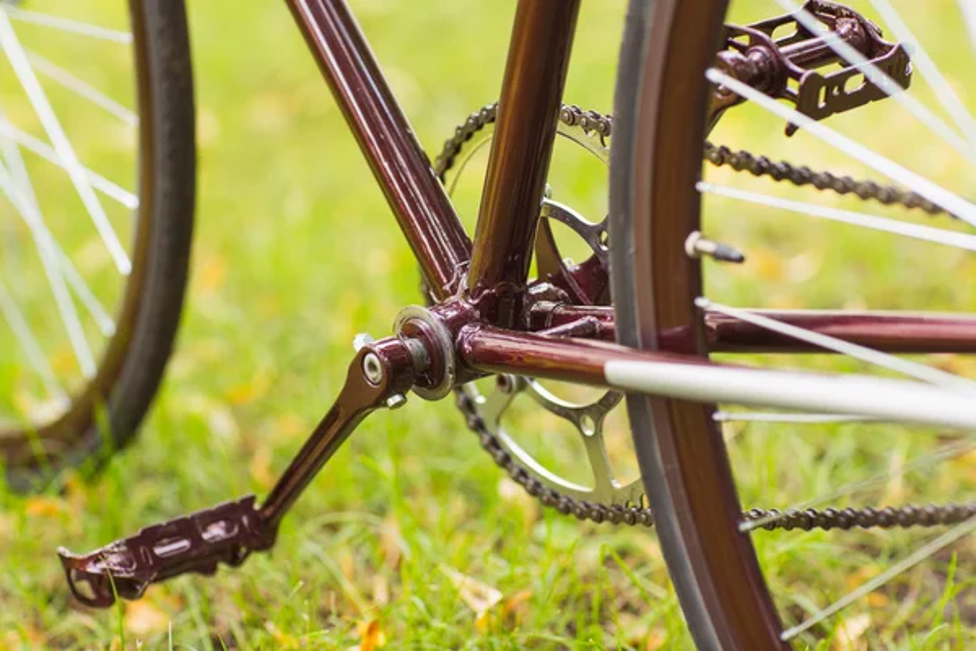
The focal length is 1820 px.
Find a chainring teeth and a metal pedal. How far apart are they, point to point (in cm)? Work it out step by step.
Chainring teeth: at (529, 388), depth ≈ 86.1 cm
Metal pedal: at (168, 552), depth ≈ 88.6 cm
Offset in the image plane ≈ 19.3 cm
Depth offset = 88.6 − 86.1 = 2.5 cm
Total distance = √(offset in the image plane² + depth offset²) = √(19.3² + 2.5²) = 19.5 cm
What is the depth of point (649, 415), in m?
0.697
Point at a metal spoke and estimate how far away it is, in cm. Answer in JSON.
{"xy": [786, 417], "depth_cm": 68.9}
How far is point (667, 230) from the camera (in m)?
0.678
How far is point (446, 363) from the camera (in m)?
0.785
